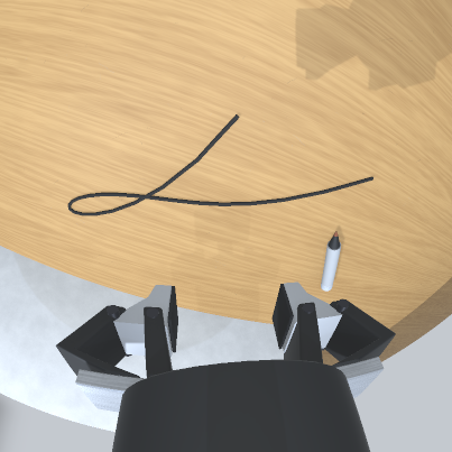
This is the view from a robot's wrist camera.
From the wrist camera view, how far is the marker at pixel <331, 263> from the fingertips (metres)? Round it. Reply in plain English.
From the end effector fingertips to the marker at pixel <331, 263> it is 0.27 metres.

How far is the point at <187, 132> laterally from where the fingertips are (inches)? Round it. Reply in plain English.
Seen from the wrist camera, the point at <187, 132> is offset from the fingertips by 1 inch left.

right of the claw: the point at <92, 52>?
no

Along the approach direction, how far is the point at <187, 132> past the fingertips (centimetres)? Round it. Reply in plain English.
Depth-wise, along the approach, the point at <187, 132> lies in front of the fingers by 16 centimetres.

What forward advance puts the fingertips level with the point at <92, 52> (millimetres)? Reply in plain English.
Along the gripper's pointing direction, the point at <92, 52> lies ahead of the fingertips by 152 millimetres.

